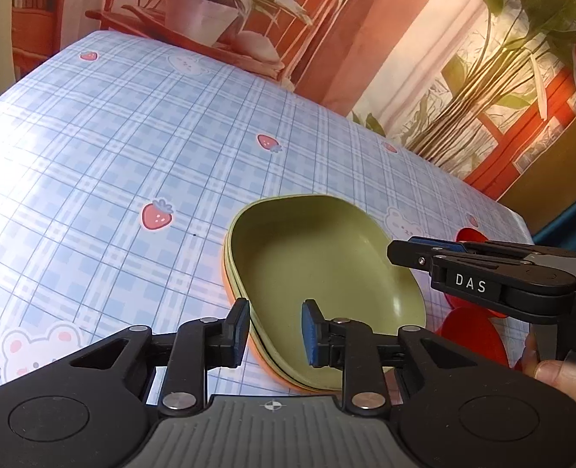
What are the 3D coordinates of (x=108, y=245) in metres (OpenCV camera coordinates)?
(-0.121, 0.009, 0.193)

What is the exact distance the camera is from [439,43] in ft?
1.303

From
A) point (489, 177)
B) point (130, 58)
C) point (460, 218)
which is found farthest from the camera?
point (489, 177)

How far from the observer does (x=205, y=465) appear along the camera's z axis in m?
0.040

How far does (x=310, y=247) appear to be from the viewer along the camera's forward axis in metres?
0.238

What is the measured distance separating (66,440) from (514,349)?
49.5 cm

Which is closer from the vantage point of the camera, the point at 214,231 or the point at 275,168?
the point at 214,231

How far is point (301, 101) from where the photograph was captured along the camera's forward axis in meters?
0.419

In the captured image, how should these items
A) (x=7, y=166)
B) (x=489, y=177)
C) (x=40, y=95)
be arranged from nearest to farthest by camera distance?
(x=7, y=166), (x=40, y=95), (x=489, y=177)

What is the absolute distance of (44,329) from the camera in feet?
0.468

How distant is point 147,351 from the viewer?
79 millimetres

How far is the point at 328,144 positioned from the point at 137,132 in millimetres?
222

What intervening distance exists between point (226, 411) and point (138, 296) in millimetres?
154

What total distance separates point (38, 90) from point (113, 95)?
0.292 ft

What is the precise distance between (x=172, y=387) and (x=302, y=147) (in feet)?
1.051

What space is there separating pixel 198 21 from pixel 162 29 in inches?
3.00

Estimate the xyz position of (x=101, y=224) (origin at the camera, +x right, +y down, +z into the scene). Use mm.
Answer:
(-131, -6, 198)

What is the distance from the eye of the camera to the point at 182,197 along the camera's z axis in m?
0.243

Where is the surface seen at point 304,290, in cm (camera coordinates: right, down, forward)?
(1.2, 3.9, 21.9)

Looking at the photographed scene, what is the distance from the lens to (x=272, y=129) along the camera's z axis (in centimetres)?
34.8

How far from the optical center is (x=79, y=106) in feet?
0.803

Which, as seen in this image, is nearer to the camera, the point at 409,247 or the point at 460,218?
the point at 409,247

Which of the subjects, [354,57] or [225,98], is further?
[354,57]
